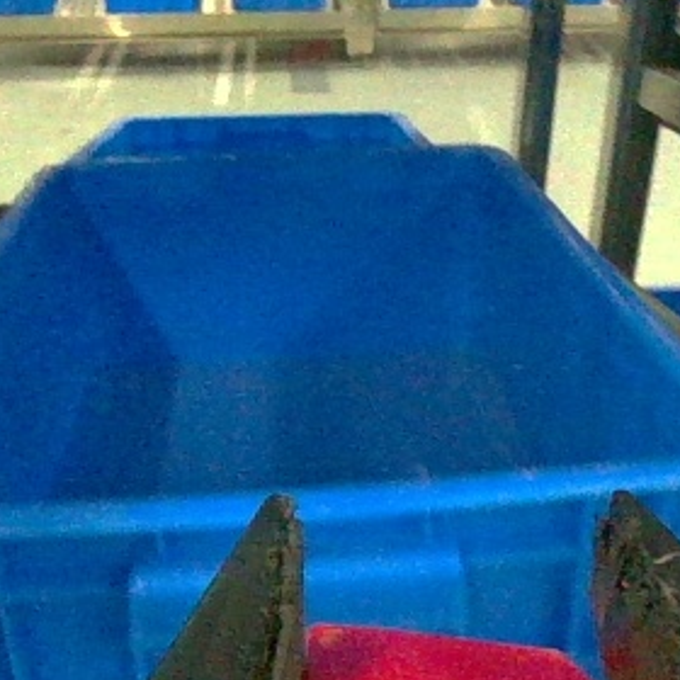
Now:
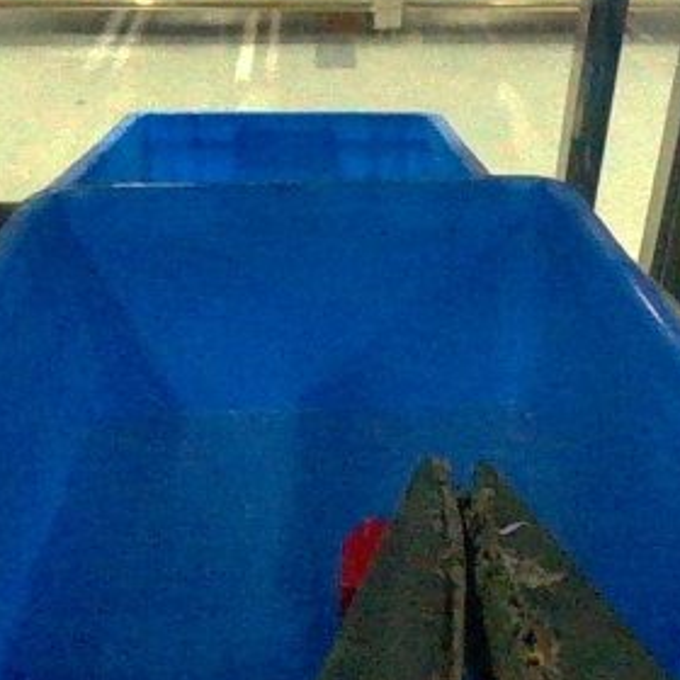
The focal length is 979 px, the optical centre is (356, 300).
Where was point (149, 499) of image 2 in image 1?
[149, 428]
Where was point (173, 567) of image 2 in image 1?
[173, 477]
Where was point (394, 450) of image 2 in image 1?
[362, 386]
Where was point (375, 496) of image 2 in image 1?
[345, 421]
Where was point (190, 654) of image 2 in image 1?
hidden
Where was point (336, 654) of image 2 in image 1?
on the gripper
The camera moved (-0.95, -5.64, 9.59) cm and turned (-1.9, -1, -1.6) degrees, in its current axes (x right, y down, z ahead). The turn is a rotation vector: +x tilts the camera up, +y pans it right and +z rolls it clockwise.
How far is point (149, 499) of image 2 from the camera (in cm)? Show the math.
In image 1: (149, 428)
Lens distortion: small
Without the rotation = (149, 428) rotated by (1.9, 1, 1.6) degrees = (164, 389)
Disparity in y = 389 - 499 = -110 px
Pixels from centre = 389 - 300 = 89 px
Depth = (focal length * move down - pixels from centre * move ahead) / disparity = (979 * (-5.64) - 89 * 9.59) / (-110) = (-5521.56 - 853.51) / (-110) = -6375.07 / (-110) = 58.0 cm
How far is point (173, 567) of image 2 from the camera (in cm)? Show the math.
In image 1: (173, 477)
Lens distortion: small
Without the rotation = (173, 477) rotated by (1.9, 1, 1.6) degrees = (187, 438)
Disparity in y = 438 - 567 = -129 px
Pixels from centre = 438 - 300 = 138 px
Depth = (focal length * move down - pixels from centre * move ahead) / disparity = (979 * (-5.64) - 138 * 9.59) / (-129) = (-5521.56 - 1323.42) / (-129) = -6844.98 / (-129) = 53.1 cm
